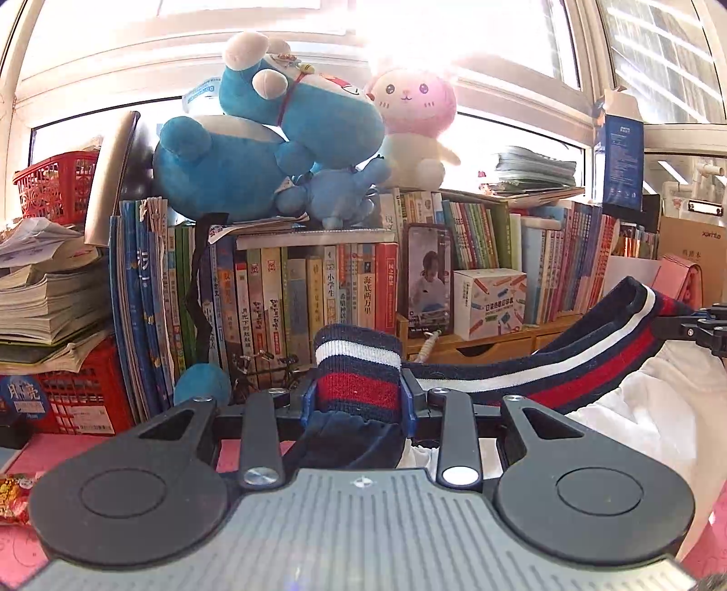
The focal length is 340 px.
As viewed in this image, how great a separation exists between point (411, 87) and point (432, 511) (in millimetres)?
549

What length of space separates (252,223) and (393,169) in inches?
8.69

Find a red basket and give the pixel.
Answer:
[69,399]

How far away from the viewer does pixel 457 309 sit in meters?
0.497

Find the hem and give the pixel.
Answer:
[356,363]

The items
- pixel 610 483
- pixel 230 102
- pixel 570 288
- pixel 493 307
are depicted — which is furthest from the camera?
pixel 570 288

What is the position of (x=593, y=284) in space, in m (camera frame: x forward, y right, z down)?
(0.595, 0.482, -0.022)

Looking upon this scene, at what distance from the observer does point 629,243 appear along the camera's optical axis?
0.542 meters

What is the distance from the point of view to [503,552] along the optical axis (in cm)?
3.6

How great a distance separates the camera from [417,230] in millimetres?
479

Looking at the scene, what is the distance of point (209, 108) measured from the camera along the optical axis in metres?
0.385

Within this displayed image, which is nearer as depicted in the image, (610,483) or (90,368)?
(610,483)

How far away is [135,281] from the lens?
0.320 metres

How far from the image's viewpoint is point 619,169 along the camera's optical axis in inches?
21.07

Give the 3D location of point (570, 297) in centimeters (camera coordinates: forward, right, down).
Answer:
(59.0, 41.6, 0.4)

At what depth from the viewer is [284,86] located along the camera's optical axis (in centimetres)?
32.7

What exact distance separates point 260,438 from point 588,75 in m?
1.086

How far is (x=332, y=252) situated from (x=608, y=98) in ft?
2.254

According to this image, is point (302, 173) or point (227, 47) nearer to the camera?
point (227, 47)
